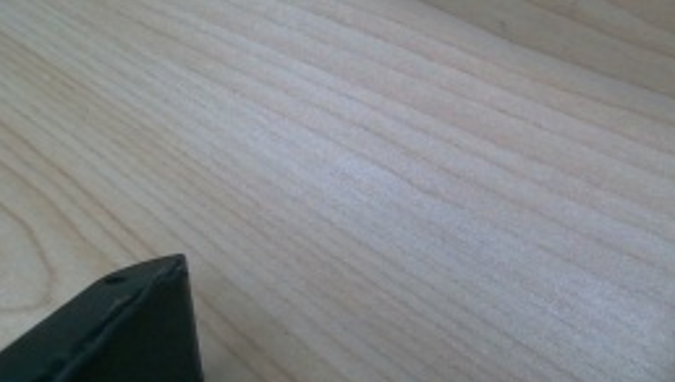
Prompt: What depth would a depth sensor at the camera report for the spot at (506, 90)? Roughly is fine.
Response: 124 mm

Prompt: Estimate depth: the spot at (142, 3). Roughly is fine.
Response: 151 mm

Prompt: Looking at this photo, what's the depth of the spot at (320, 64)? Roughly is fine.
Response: 134 mm

